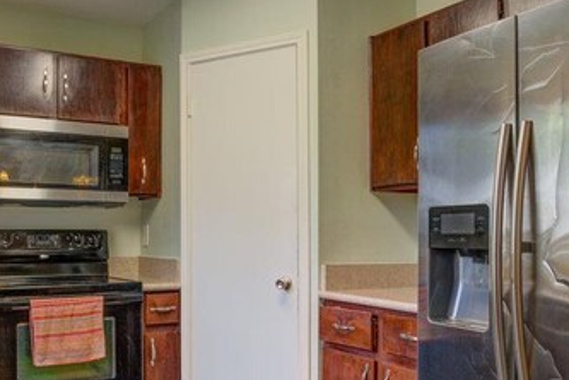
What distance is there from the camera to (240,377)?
2.95 metres

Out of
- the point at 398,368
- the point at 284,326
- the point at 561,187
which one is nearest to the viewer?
the point at 561,187

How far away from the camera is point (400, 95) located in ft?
9.42

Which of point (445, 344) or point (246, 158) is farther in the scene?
point (246, 158)

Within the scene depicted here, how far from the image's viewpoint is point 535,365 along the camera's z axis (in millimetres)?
1616

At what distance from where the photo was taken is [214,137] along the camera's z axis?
309cm

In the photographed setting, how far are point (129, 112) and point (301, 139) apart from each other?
1.05 m

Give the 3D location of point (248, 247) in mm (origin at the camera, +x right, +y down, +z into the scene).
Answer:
(-174, 274, 2956)

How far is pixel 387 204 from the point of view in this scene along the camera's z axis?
10.1ft

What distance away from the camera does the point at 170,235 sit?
3287 mm

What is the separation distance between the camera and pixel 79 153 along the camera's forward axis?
317 centimetres

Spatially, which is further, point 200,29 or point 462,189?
point 200,29

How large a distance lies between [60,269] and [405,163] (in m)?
1.90

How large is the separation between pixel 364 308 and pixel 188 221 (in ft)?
3.45

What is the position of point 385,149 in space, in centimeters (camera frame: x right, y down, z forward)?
(45, -18, 292)

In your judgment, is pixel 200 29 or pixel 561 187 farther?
pixel 200 29

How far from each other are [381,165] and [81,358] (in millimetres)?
1653

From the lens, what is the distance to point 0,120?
296 cm

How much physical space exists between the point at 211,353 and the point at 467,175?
5.57 feet

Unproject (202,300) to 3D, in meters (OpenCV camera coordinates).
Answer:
(-0.41, 0.55, 3.06)

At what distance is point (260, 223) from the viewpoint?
2.94 metres

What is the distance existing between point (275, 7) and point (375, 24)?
487 mm

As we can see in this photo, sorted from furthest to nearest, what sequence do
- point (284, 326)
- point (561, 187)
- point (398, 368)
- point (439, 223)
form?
point (284, 326) → point (398, 368) → point (439, 223) → point (561, 187)
